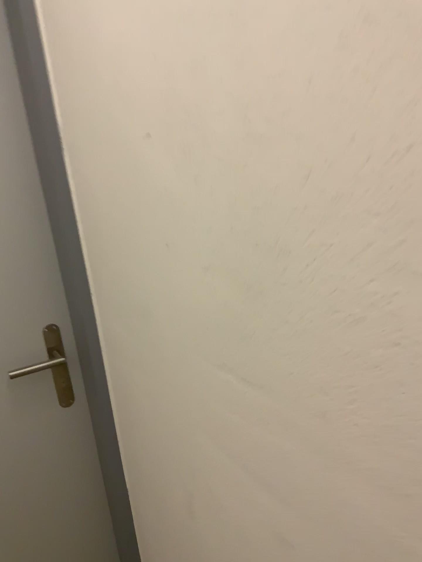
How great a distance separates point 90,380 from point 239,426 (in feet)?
2.02

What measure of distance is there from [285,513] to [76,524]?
36.6 inches

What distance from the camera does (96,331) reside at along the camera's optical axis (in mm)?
1091

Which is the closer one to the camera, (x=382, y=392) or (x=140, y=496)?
(x=382, y=392)

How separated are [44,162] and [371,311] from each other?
87cm

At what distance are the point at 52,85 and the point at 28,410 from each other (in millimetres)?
772

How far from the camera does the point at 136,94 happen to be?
0.67 metres

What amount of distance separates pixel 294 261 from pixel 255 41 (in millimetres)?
212

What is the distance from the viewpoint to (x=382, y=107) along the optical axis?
0.34m

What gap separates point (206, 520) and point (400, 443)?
545 millimetres

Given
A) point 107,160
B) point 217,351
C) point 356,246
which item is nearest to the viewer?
point 356,246

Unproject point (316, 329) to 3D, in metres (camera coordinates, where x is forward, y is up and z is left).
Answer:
(0.47, -0.05, -0.11)

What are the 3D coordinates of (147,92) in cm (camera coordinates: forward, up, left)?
(64, 25, 9)

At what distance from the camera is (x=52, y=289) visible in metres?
1.15

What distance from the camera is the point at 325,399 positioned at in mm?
480

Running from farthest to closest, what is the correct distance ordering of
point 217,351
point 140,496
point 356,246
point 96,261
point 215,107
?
point 140,496 > point 96,261 > point 217,351 > point 215,107 > point 356,246

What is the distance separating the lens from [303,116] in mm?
410

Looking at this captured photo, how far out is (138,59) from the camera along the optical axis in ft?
2.12

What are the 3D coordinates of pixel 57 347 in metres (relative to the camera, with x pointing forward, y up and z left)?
(1.18, -0.18, 0.39)

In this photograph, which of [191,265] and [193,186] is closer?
[193,186]

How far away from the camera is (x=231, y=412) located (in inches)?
25.9

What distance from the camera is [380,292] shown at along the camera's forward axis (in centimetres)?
38

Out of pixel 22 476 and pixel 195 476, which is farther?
pixel 22 476
